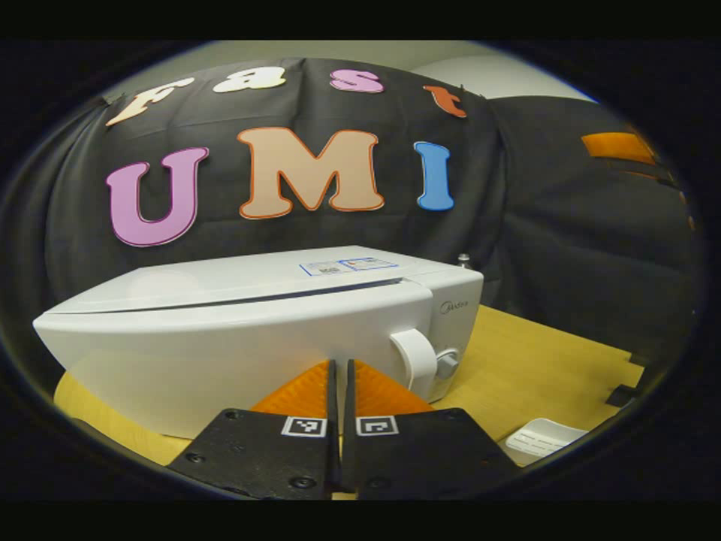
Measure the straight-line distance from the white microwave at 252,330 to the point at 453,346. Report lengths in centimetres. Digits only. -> 18.4
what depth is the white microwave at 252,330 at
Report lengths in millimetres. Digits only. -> 117
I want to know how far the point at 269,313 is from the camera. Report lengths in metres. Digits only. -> 0.124
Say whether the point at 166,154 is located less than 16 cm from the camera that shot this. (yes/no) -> No.
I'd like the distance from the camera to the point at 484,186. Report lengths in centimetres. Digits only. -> 67.1
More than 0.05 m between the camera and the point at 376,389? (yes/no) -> Yes.
